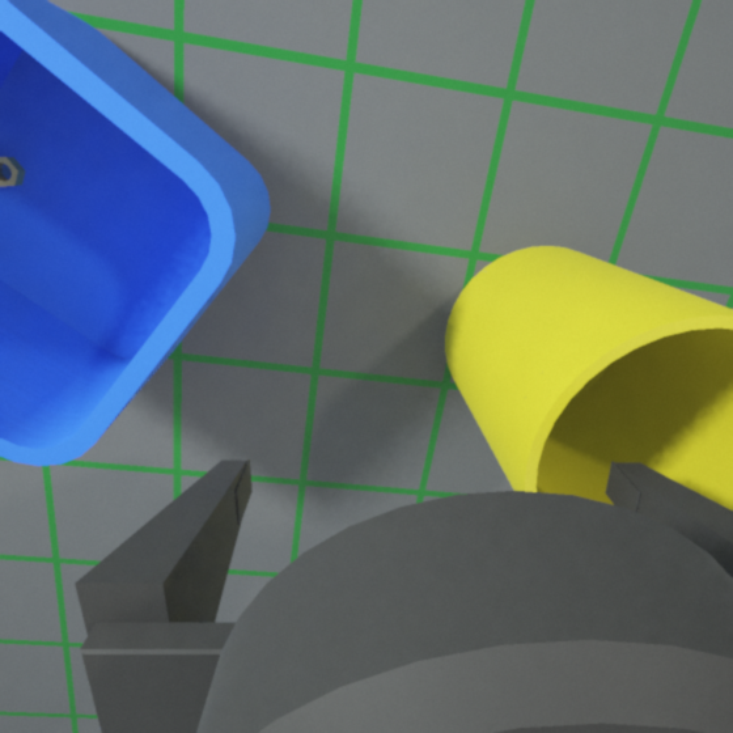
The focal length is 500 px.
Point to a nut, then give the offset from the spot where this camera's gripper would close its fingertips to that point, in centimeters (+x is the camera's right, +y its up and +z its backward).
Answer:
(15, 170), offset (-14.4, 10.1, -3.7)

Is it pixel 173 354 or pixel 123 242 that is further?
pixel 173 354

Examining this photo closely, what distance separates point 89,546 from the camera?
9.96 inches

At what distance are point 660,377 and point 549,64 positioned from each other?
124 millimetres

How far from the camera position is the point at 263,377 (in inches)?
8.80

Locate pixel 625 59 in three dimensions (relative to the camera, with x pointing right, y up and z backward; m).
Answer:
(0.095, 0.113, -0.184)

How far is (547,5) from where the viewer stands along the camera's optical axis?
0.176m

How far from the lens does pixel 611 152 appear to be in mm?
196

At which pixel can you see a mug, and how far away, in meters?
(566, 337), 0.133 meters

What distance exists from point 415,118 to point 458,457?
0.152 m

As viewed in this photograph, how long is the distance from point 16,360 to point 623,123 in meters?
0.238

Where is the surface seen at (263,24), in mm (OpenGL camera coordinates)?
(-36, 119, -174)

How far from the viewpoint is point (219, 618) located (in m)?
0.276

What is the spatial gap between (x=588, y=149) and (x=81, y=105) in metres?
0.188

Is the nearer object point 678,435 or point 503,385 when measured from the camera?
point 503,385

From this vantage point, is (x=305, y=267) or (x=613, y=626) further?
(x=305, y=267)

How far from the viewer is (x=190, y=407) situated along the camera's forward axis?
22.7cm

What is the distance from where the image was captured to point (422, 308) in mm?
216

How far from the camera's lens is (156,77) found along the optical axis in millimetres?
178

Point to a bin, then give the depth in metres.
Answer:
[101,229], 0.193 metres
